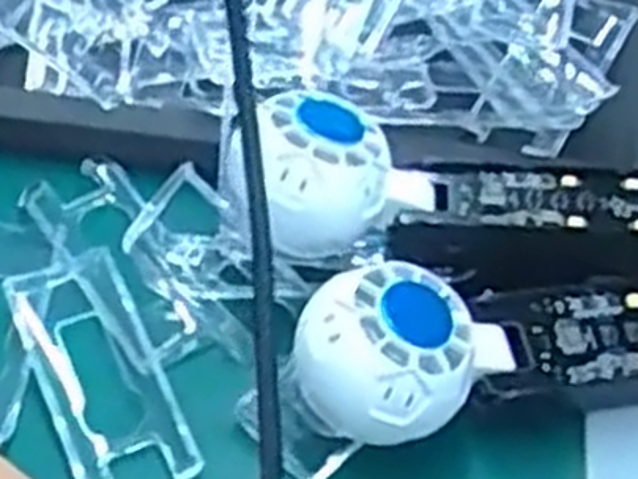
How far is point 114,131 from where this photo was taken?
537 millimetres

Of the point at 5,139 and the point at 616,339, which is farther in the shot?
the point at 5,139

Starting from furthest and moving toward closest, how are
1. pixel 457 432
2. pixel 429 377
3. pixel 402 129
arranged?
pixel 402 129 → pixel 457 432 → pixel 429 377

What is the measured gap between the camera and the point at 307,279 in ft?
1.580

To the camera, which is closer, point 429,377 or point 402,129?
point 429,377

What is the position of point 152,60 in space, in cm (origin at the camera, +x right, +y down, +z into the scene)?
(-7.5, -8.0, 56.1)

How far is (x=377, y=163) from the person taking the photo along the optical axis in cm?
46.8

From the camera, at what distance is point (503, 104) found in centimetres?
53.5

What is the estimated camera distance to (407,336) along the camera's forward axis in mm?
420

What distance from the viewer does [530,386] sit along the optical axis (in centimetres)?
44.4

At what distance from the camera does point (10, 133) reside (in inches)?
21.52

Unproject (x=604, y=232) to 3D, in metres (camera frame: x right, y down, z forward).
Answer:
(0.110, -0.003, 0.475)

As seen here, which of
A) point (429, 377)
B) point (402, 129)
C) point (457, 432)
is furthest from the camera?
point (402, 129)

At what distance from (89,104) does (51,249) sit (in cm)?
7.2

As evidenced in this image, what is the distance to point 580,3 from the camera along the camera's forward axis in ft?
1.918

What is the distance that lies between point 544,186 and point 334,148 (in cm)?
8.9

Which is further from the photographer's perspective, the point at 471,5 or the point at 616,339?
the point at 471,5

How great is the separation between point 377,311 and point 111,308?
12.6 centimetres

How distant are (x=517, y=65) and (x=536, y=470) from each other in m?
0.191

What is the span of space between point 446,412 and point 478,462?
0.163 feet

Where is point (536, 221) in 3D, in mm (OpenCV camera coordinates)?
(84, -7, 477)

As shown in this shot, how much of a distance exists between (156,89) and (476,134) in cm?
14.4

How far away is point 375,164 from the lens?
1.531 feet
